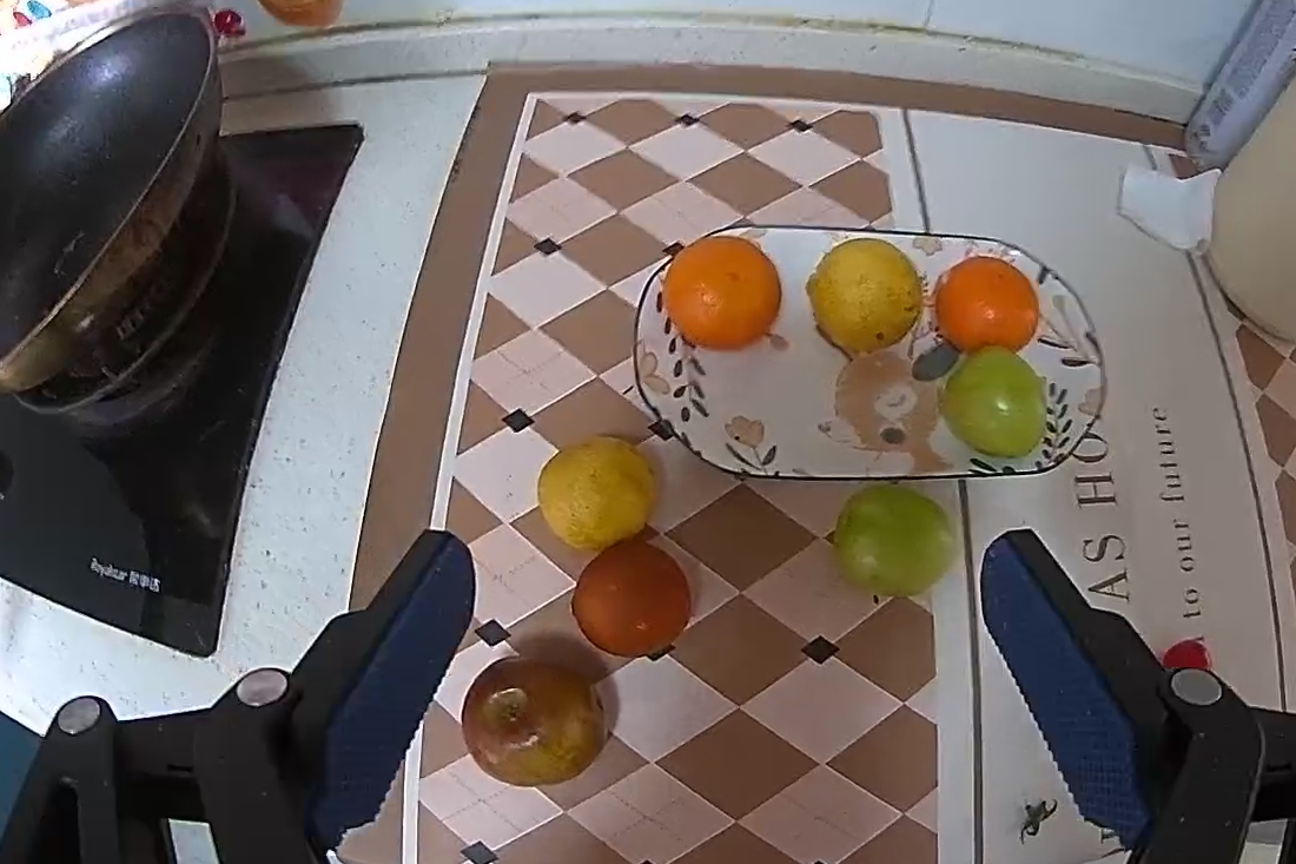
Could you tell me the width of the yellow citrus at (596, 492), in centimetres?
About 5.9 centimetres.

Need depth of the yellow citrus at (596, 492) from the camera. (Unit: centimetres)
The depth is 32.7 centimetres.

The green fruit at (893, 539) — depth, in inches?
About 12.7 inches.

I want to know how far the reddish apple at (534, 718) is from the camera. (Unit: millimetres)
About 270 millimetres from the camera.

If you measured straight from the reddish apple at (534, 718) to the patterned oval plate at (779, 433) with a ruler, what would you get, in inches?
Straight line: 7.8 inches.

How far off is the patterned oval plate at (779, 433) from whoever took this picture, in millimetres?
The camera is 393 millimetres from the patterned oval plate at (779, 433).

